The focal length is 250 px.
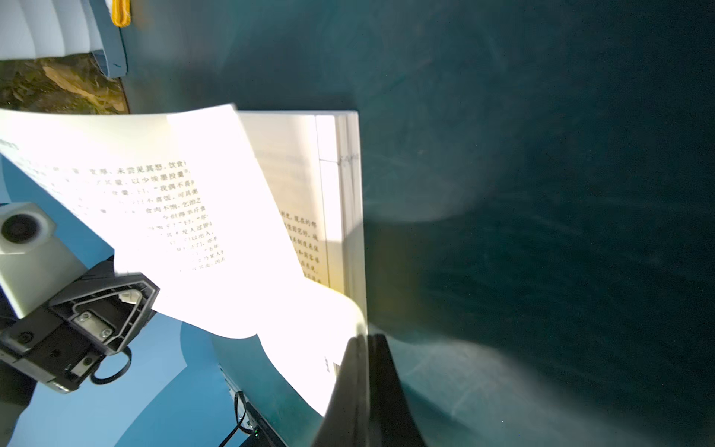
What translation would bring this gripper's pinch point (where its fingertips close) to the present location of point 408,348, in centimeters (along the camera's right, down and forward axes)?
(1.8, 0.4, 1.7)

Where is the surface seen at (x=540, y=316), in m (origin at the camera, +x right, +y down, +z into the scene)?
(0.052, 0.027, 0.070)

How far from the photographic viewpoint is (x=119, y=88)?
39.1 centimetres

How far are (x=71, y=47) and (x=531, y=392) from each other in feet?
1.68

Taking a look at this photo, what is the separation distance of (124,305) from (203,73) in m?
0.20

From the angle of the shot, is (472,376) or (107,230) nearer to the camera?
(472,376)

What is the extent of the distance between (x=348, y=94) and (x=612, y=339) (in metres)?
0.10

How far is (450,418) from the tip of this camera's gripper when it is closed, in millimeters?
47

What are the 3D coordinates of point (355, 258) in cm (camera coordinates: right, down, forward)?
(0.0, 1.8, 11.2)

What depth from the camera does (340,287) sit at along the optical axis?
0.382 ft

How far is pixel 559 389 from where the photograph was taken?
0.07 meters

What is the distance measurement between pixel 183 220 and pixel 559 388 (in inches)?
7.13

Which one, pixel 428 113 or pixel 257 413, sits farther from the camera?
pixel 257 413

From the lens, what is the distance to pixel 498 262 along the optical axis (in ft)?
0.24

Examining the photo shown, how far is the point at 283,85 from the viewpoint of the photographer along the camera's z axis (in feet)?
0.38

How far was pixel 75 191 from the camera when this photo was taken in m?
0.12

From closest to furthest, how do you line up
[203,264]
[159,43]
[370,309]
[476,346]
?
[476,346], [370,309], [203,264], [159,43]

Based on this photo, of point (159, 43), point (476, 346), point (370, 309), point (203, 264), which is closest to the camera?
point (476, 346)

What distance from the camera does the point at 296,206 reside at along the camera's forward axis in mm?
116

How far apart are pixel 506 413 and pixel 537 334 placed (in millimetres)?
35

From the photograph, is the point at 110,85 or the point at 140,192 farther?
the point at 110,85

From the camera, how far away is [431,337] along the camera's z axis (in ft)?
0.33

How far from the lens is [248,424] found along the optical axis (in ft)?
1.61

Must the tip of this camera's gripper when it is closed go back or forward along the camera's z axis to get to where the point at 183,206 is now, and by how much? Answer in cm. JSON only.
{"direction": "forward", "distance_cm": 4.7}

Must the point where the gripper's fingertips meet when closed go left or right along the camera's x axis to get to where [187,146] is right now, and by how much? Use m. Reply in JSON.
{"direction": "left", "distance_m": 0.092}

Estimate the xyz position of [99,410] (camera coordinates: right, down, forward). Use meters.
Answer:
(-0.550, 0.392, 0.537)

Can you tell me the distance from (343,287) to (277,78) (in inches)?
3.76
